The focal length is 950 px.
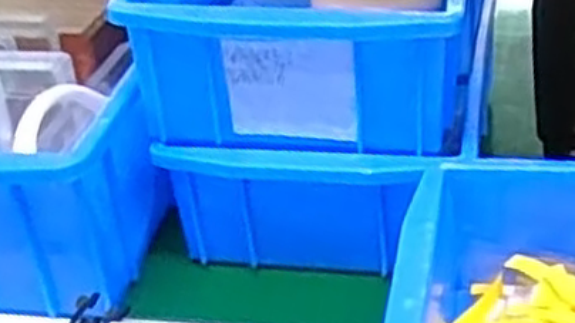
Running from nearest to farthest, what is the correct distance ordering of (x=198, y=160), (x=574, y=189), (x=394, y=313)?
(x=394, y=313) → (x=574, y=189) → (x=198, y=160)

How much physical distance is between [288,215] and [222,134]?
4.5cm

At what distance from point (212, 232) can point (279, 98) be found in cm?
7.4

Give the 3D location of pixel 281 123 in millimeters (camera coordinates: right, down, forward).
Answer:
(-2, -15, 371)

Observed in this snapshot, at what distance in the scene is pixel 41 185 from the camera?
35.6cm

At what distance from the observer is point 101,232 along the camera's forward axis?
38.0 cm

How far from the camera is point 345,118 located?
1.189ft

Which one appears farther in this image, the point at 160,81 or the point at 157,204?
the point at 157,204

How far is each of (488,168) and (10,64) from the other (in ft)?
0.71

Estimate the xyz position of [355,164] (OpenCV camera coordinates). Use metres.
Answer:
(0.026, 0.001, 0.366)

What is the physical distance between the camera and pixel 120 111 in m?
0.38

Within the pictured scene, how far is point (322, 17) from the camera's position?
0.34m

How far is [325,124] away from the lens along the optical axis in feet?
1.20

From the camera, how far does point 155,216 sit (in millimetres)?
435

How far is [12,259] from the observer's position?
0.39 metres

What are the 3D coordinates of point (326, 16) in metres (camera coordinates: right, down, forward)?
(0.014, -0.052, 0.339)

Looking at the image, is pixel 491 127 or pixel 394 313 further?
pixel 491 127

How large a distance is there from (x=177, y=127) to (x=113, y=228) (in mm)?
49

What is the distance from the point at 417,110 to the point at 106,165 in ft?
0.40

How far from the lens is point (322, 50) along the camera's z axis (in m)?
0.35

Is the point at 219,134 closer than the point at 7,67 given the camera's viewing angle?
Yes

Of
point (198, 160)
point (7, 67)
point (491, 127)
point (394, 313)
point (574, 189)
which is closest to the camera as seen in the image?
point (394, 313)
